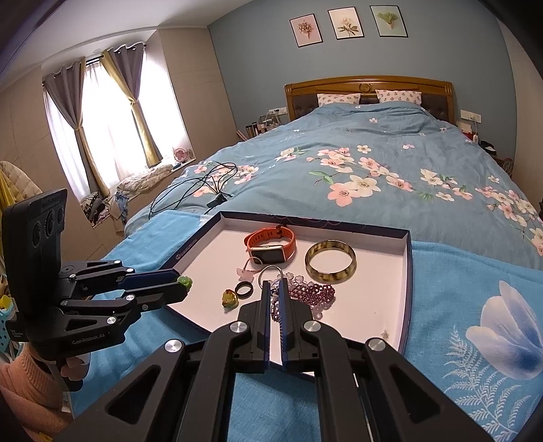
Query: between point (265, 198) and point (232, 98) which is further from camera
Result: Point (232, 98).
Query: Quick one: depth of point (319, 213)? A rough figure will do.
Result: About 0.5 m from the camera.
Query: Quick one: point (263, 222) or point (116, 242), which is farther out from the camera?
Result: Looks like point (116, 242).
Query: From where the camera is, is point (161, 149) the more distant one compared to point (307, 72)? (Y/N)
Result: Y
